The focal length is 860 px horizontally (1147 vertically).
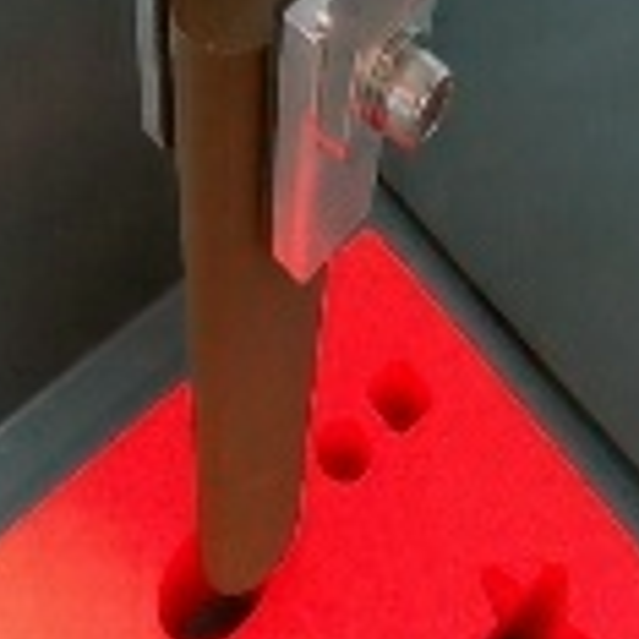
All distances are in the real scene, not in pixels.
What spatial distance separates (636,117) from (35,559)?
249 millimetres

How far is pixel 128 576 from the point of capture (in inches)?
9.87

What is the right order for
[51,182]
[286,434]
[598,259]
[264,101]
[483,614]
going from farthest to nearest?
[598,259]
[51,182]
[483,614]
[286,434]
[264,101]

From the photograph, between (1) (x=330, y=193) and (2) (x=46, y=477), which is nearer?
(1) (x=330, y=193)

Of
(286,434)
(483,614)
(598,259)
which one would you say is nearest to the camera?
(286,434)

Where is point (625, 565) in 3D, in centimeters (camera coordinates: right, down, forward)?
(9.1, 5.6, 27.0)

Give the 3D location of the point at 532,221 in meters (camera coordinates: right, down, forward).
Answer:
(0.085, -0.030, 0.359)

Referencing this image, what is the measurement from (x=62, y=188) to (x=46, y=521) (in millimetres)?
99

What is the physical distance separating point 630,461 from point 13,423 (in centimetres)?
23.8

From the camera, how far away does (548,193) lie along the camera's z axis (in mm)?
355

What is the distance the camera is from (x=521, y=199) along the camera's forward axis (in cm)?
36.1

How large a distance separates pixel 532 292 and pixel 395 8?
25.1cm

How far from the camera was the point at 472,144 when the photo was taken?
0.372 metres

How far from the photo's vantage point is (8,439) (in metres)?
0.320

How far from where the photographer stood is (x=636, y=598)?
0.265 m

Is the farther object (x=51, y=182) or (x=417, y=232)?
(x=417, y=232)

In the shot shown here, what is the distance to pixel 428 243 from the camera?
0.382 metres

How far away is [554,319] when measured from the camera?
0.354 meters

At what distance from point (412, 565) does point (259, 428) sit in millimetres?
87

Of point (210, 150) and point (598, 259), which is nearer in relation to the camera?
point (210, 150)

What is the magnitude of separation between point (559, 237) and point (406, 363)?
95 millimetres

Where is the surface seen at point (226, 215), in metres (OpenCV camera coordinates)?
(-0.017, -0.014, 0.149)

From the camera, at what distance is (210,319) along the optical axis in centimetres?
16.8
